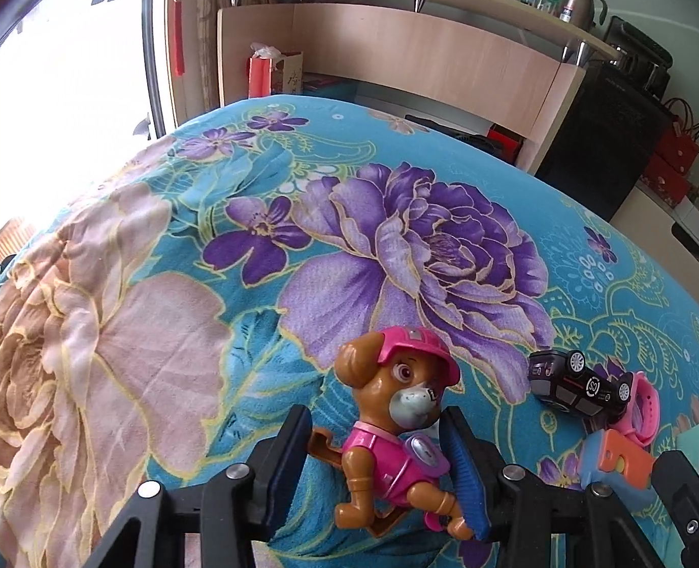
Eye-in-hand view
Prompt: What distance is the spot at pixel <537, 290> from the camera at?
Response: About 19.2 centimeters

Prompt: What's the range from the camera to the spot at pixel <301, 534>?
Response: About 9.2 centimeters

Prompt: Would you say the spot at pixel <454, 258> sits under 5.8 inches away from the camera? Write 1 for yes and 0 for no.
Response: 0

